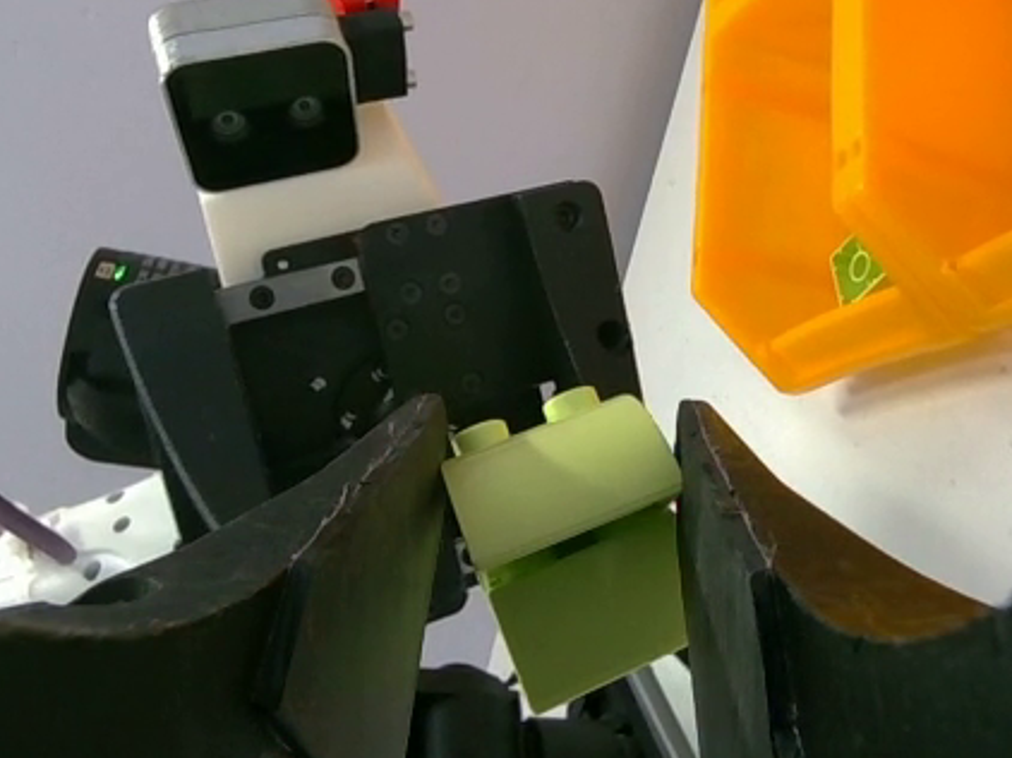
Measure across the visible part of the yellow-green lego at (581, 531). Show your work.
True size ≈ 4.0 cm
Opposite edges: (541, 428), (635, 667)
Apparent size = √((635 - 541)² + (667 - 428)²) = 257 px
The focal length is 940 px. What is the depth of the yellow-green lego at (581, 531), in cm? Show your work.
Depth = focal length · true size / apparent size = 940 · 4.0 / 257 = 14.6 cm
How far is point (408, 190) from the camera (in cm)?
24.4
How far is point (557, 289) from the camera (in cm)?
22.3
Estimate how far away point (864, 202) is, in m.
0.316
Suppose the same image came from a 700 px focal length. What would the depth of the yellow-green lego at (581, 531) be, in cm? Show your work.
Depth = focal length · true size / apparent size = 700 · 4.0 / 257 = 10.9 cm
